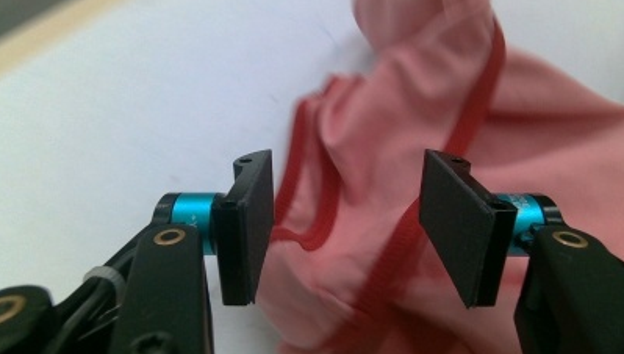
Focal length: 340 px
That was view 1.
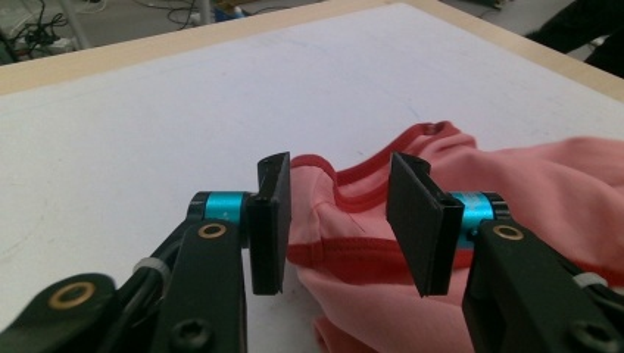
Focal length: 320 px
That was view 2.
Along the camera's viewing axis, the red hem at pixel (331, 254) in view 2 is 14 cm out.
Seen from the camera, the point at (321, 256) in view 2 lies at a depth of 14 cm.
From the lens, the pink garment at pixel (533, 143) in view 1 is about 17 cm away.
